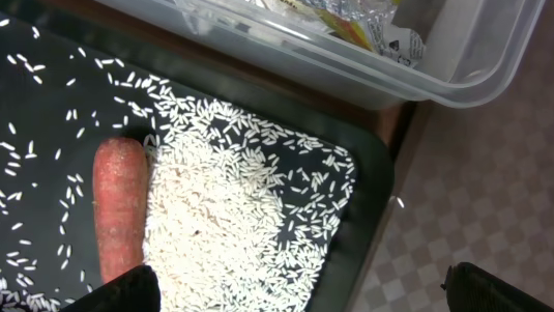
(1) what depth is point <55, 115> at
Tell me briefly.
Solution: The camera is 20.9 centimeters from point <55, 115>.
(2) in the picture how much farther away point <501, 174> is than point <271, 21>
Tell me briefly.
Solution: Approximately 9.0 centimeters.
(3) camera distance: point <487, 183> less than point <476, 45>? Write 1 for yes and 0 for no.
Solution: 0
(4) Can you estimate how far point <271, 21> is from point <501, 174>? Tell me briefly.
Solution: About 18.2 centimeters apart.
